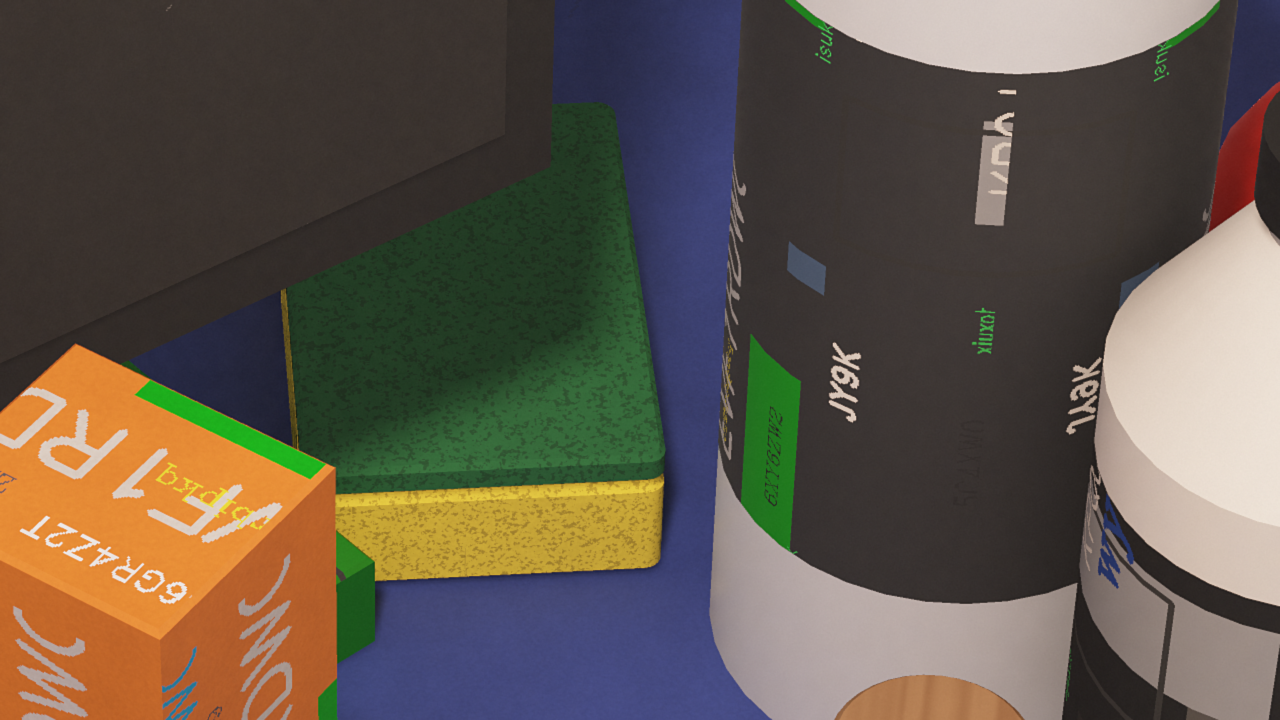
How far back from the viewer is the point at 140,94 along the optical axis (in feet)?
2.599

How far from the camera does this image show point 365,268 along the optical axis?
3.256ft

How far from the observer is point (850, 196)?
2.852 ft

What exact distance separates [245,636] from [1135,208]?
0.202m

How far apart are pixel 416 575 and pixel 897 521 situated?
10.2 cm

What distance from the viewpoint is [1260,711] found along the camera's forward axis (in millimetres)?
858

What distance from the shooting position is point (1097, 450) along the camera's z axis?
0.865 metres

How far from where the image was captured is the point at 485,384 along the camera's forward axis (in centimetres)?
97.1

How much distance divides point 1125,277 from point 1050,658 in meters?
0.081

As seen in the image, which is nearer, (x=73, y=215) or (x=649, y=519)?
(x=73, y=215)

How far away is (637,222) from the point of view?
3.431ft

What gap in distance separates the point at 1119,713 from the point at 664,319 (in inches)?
6.87

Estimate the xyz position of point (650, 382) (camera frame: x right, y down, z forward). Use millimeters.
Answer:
(2, 4, 973)

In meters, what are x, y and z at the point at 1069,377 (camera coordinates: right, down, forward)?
(0.067, 0.003, 0.889)

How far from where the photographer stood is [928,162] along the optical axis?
858 millimetres

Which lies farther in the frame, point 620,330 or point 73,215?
point 620,330

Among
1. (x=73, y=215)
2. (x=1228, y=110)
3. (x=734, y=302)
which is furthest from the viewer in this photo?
(x=1228, y=110)
